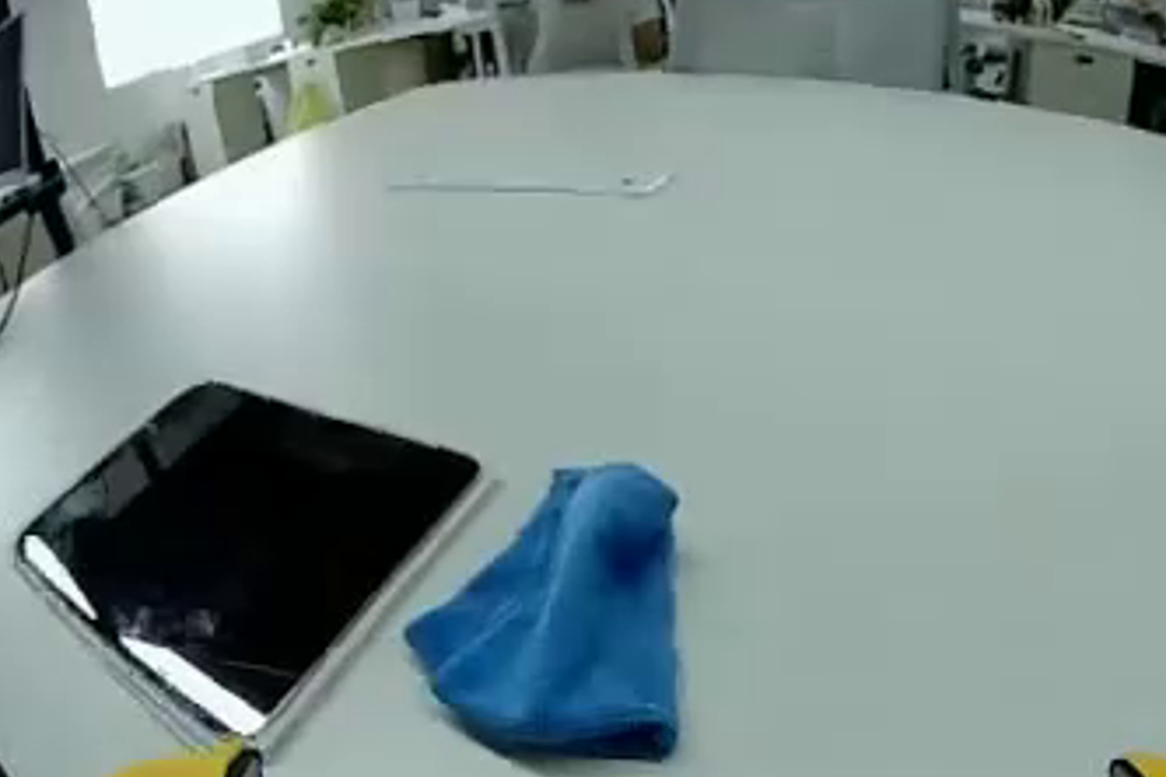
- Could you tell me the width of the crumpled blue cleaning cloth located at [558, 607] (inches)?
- Around 3.3 inches
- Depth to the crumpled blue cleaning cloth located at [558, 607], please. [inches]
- Around 8.7 inches
